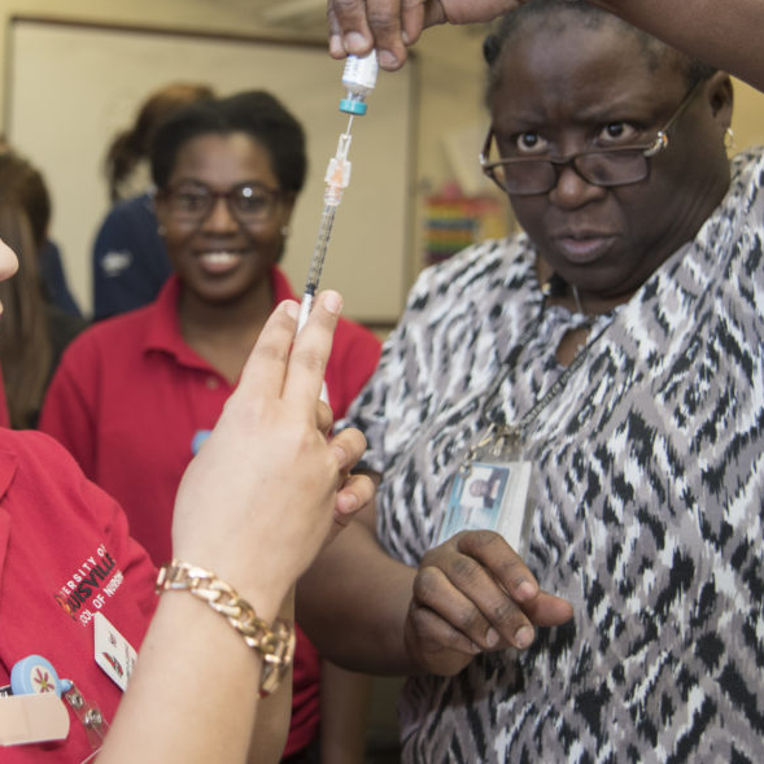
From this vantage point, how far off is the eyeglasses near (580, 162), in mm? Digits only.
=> 1178
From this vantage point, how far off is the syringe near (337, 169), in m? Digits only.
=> 1.044
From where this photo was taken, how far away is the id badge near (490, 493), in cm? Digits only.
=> 110.7
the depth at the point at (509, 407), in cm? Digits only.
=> 117.2
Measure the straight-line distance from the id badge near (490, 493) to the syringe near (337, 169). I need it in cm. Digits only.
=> 22.9
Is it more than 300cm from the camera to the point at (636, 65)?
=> no
